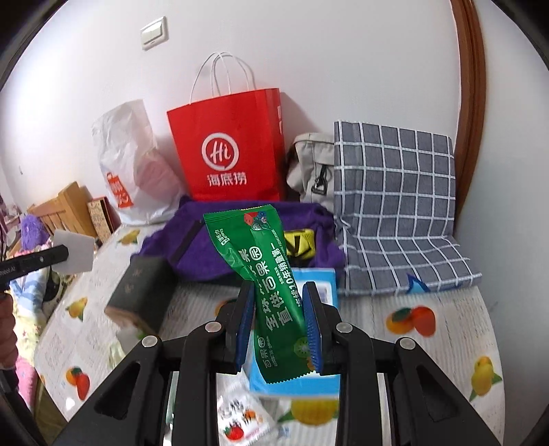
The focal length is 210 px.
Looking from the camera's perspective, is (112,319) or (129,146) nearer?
(112,319)

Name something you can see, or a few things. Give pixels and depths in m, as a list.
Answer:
- long green wet-wipe packet (261, 271): 0.126 m
- red paper bag (230, 151): 0.405 m

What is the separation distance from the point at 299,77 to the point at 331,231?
0.351 meters

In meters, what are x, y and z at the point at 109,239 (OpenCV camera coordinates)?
(-0.494, 0.017, 0.471)

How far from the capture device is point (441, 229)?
0.340 metres

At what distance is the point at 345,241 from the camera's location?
13.33 inches

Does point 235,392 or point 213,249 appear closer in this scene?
point 235,392

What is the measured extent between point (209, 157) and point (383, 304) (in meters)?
0.431

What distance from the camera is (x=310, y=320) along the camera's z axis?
0.093 meters

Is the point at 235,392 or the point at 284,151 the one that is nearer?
the point at 235,392

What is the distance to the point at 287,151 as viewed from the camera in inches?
19.06

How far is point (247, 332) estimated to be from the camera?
0.085 metres

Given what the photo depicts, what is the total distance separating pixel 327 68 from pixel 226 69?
9.19 inches

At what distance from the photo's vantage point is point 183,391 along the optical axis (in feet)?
0.142

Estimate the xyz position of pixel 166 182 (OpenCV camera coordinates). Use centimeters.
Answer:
(-27.9, -12.5, 45.9)

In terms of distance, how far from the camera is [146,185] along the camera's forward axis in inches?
16.34

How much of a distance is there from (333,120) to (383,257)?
1.080 ft

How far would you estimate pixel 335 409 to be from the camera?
16.8 centimetres
